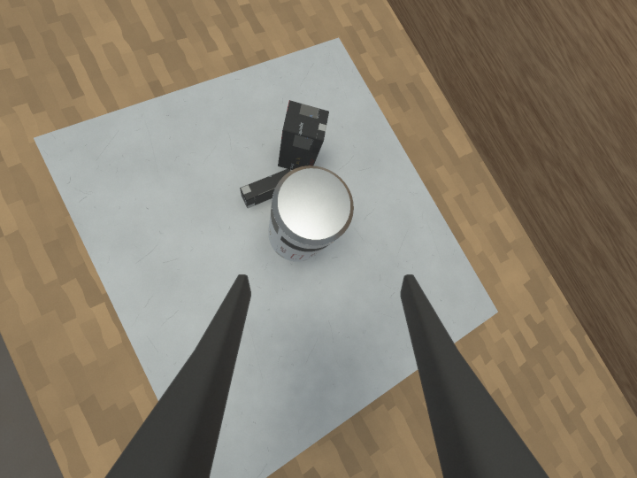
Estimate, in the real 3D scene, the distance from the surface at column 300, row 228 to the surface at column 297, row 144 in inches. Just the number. 4.6
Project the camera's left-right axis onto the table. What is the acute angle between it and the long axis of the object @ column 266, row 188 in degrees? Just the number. 27
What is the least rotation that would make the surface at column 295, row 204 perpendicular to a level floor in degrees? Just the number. 90
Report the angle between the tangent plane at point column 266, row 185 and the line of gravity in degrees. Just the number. 90
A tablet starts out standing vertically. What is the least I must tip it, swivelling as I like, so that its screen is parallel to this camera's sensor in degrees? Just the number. 75
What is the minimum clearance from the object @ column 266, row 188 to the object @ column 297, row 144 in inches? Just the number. 0.4
